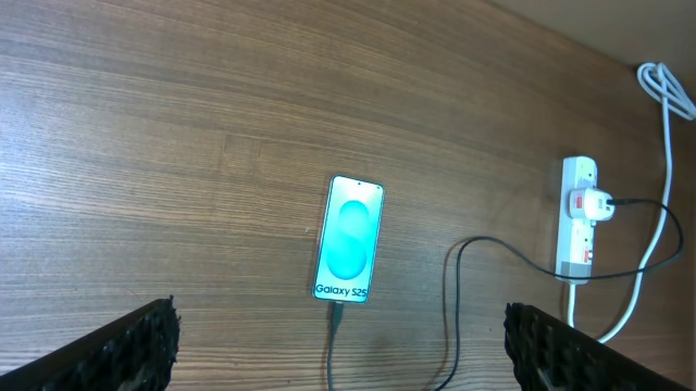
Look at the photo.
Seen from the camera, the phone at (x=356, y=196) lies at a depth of 42.5 centimeters.
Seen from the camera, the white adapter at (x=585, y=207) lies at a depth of 52.9 centimeters.
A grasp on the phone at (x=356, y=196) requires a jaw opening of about 7.0 centimeters.
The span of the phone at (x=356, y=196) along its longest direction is 14.5 centimeters.
